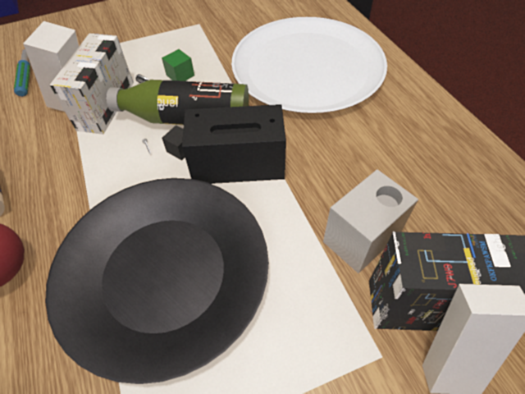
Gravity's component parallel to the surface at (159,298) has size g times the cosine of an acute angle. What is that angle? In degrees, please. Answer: 90
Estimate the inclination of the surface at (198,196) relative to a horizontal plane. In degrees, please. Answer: 23
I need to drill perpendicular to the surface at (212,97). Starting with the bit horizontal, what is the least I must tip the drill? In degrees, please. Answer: 61
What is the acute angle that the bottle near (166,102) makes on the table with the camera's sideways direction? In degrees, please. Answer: 6
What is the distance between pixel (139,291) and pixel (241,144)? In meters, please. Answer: 0.18
